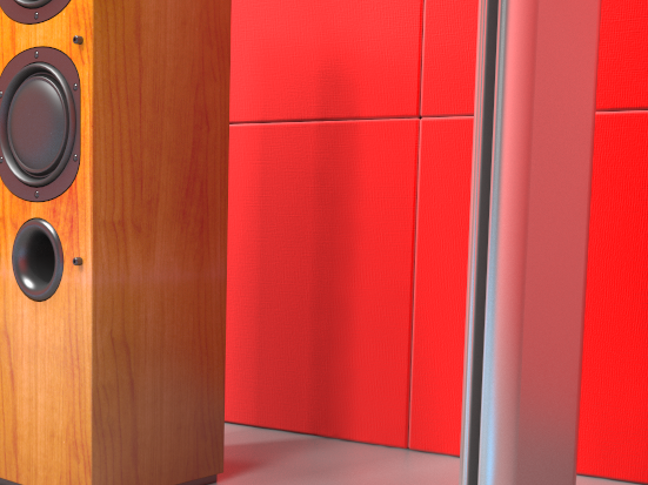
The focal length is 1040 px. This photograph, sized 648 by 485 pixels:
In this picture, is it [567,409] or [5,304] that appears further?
[5,304]

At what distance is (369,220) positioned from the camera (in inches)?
63.4

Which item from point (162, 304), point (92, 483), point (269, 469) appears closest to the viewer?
point (92, 483)

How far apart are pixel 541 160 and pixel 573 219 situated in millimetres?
77

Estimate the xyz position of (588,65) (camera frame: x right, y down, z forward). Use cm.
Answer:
(25, -17, 105)

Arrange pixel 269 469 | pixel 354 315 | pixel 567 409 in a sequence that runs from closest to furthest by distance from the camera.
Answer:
1. pixel 567 409
2. pixel 269 469
3. pixel 354 315

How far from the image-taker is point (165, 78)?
1.25m

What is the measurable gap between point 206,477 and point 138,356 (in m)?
0.22

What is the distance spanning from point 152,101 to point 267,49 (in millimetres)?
484

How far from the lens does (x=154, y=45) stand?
1239mm

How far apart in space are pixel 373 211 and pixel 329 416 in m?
0.33

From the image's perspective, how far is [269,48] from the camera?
1687mm

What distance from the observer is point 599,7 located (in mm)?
1053

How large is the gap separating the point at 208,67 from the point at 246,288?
1.63 feet

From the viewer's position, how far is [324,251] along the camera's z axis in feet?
5.41

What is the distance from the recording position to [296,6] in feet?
5.46

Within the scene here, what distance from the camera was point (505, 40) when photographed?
38.7 inches

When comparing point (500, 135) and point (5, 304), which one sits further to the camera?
point (5, 304)

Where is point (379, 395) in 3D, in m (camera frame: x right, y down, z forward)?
(0.08, 0.24, 1.61)

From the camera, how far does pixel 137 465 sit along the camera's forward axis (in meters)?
1.24

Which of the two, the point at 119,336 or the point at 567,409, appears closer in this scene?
the point at 567,409

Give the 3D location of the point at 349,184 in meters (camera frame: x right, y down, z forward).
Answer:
(0.04, -0.09, 1.63)

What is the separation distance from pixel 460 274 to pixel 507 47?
1.99 ft
